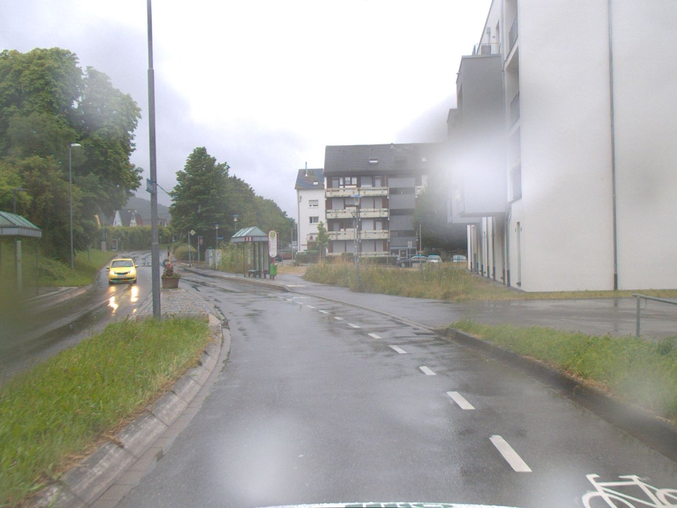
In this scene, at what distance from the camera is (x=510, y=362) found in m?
9.84

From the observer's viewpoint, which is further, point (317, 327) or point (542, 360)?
point (317, 327)

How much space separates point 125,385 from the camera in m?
6.78

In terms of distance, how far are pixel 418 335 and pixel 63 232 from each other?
141 feet

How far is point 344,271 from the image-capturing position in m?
35.6

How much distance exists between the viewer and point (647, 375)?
6.80m

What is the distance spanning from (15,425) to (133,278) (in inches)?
1553

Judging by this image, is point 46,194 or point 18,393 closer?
point 18,393

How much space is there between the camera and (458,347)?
11.3m

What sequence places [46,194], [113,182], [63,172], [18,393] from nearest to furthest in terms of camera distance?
[18,393] → [46,194] → [63,172] → [113,182]

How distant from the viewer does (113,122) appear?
172 ft

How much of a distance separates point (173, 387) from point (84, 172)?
4936 cm

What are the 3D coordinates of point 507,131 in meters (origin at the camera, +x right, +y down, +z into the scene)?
(7.24, -4.98, 28.87)

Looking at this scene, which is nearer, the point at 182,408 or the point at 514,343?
the point at 182,408

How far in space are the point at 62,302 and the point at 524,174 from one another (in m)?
18.8

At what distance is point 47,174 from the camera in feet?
143

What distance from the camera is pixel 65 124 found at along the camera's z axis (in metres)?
49.7

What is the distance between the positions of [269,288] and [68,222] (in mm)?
18100

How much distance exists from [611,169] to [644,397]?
770 inches

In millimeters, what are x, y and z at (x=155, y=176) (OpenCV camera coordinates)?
(-3276, -1315, 12351)

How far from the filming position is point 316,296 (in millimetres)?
27036

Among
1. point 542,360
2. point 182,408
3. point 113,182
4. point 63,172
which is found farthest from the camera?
point 113,182

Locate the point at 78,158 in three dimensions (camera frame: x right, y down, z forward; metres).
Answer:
(-17.34, -6.09, 46.23)
